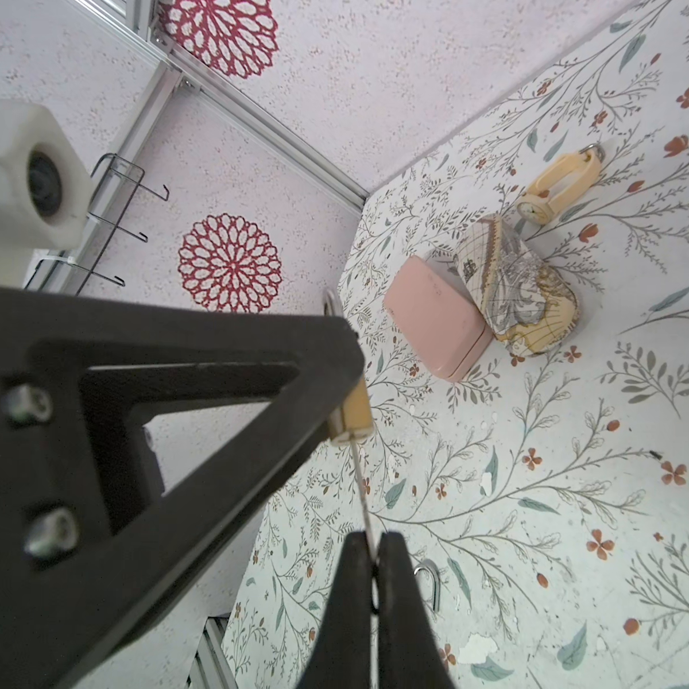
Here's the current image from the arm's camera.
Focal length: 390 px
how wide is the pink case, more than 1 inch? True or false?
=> True.
